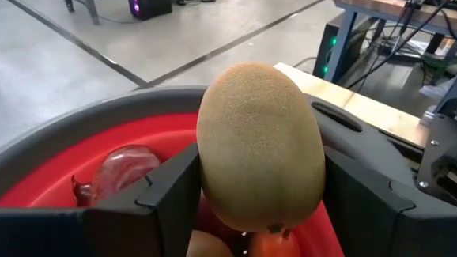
The brownish-green kiwi at pixel <260, 141> is approximately 4.4 cm in width.
The estimated distance from the brownish-green kiwi at pixel <260, 141> to the red bowl at pixel <77, 154> is 11.4 cm.
In this photo, of the red bowl at pixel <77, 154> and the brownish-green kiwi at pixel <260, 141>, the one closer to the camera is the brownish-green kiwi.
